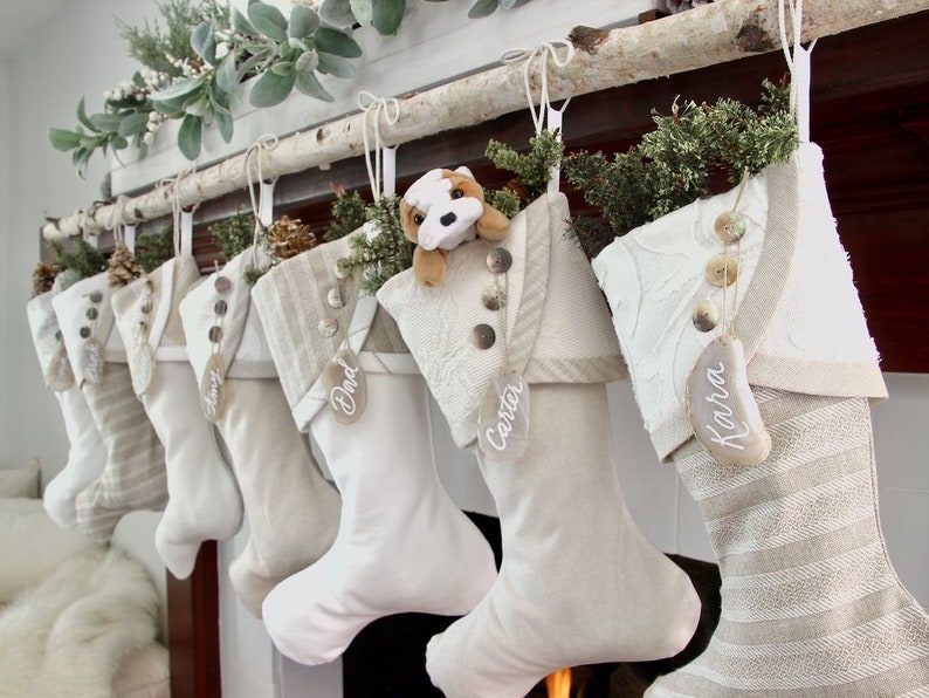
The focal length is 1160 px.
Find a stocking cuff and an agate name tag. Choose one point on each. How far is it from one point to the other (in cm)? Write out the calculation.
Stocking cuff: at (763, 298), depth: about 89.2 cm
Agate name tag: at (726, 405), depth: about 87.9 cm
Offset across the image: about 8.8 cm
Depth offset = 89.2 - 87.9 = 1.3 cm
Total distance = sqrt(offset across the image^2 + depth offset^2) = sqrt(8.8^2 + 1.3^2) = 8.9 cm
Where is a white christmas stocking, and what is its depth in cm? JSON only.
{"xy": [363, 464], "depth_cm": 121.9}
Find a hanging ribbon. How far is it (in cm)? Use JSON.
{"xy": [544, 100], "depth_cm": 106.9}
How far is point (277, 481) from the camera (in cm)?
139.2
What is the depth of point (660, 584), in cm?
104.5
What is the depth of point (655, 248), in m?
0.95
